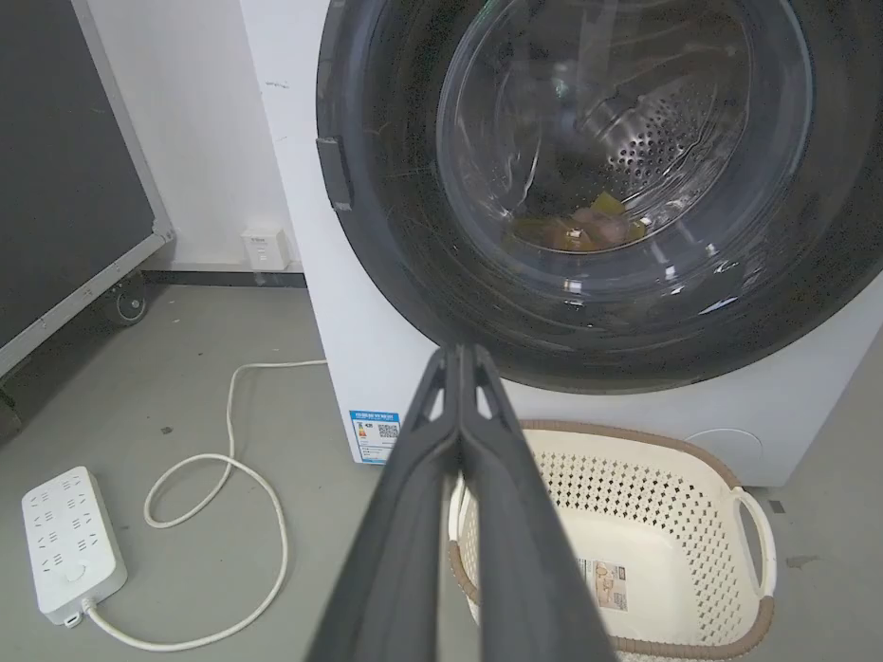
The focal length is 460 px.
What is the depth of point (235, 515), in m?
0.664
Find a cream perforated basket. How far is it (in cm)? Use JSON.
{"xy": [648, 496], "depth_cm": 59.6}
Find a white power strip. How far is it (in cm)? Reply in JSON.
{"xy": [79, 570], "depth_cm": 57.4}
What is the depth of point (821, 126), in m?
0.344
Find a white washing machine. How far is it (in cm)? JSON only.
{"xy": [618, 186], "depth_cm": 44.6}
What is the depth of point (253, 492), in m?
0.694
